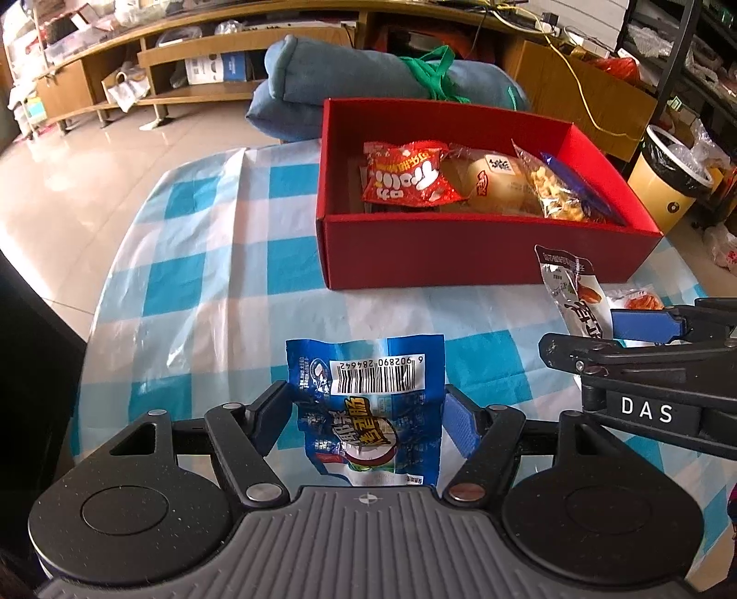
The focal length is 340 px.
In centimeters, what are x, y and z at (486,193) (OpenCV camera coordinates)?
(9.8, -9.7, 26.2)

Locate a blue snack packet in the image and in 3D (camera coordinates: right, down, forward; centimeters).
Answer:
(369, 406), at (0.0, 3.7, 13.3)

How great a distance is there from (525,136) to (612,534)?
0.381 meters

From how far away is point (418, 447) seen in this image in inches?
5.34

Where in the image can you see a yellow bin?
[663,184]

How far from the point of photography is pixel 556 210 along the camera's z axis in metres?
0.243

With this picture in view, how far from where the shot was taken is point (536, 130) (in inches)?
12.13

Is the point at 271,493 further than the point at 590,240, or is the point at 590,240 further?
the point at 590,240

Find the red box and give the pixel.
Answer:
(461, 254)

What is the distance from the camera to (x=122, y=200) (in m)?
0.694

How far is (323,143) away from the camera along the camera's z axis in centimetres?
23.3

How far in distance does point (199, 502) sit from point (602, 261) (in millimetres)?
294

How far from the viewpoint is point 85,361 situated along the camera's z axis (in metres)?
0.205

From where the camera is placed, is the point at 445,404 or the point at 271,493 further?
the point at 445,404

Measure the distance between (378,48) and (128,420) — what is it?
0.910 meters

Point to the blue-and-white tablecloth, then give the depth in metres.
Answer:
[207,286], 0.241 metres

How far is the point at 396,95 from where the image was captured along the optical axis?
0.338 meters

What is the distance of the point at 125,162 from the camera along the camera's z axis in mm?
797

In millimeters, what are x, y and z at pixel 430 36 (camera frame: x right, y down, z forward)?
(161, -714, 673)

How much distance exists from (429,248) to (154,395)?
0.681ft

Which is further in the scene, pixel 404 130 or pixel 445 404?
pixel 404 130
